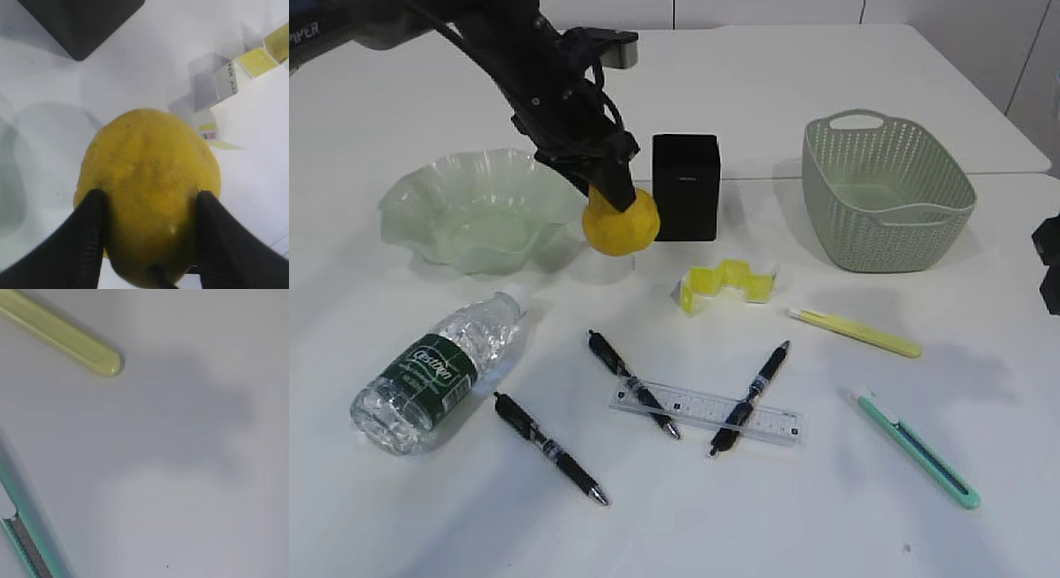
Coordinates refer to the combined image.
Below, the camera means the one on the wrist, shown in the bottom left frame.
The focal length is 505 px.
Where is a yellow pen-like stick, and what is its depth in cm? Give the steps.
Pixel: (33, 323)
Edges: (22, 326), (38, 301)
Size in pixels = √((38 - 22)² + (326 - 301)²) = 30 px
True size ≈ 1.6 cm
Depth = focal length · true size / size in pixels = 505 · 1.6 / 30 = 26.9 cm
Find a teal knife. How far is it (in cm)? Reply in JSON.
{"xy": [19, 519], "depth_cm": 27.1}
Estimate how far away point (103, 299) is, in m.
0.28
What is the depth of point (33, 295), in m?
0.28
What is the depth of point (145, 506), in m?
0.28
